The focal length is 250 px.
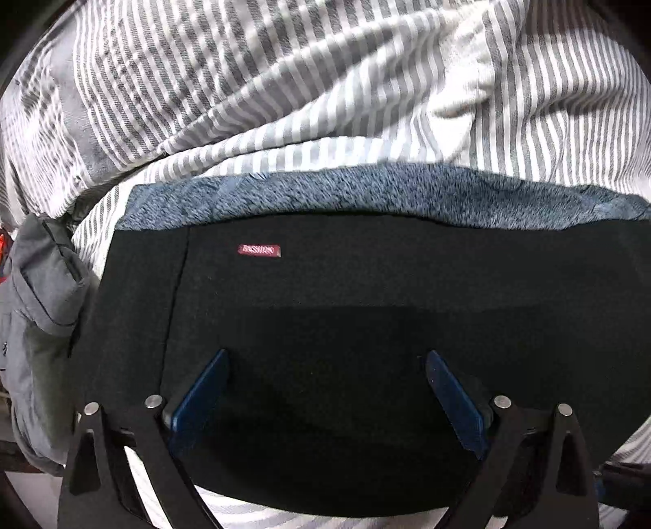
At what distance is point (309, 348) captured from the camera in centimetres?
12.4

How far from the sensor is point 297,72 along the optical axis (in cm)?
16.7

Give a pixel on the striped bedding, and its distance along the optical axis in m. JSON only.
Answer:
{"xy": [284, 81], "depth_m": 0.174}

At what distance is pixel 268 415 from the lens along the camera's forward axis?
0.108 meters

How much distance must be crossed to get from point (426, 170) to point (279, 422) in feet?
0.590

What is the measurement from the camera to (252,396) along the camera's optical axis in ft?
0.370

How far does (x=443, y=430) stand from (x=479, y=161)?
0.202 metres

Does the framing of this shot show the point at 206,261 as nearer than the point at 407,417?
No

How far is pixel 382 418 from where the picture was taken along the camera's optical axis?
10.6 cm

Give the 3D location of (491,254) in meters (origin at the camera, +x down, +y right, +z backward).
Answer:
(-0.013, 0.113, -0.146)

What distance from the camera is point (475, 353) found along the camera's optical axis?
0.118 meters

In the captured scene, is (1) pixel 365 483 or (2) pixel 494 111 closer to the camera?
(1) pixel 365 483

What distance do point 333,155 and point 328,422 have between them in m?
0.175

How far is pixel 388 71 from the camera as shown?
0.521ft

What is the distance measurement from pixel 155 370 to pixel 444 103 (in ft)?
0.995

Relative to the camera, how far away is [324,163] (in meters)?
0.175

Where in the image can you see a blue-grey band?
(366, 191)

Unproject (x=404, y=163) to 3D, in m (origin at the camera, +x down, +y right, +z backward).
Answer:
(-0.078, 0.056, -0.161)

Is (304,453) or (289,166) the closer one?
(304,453)
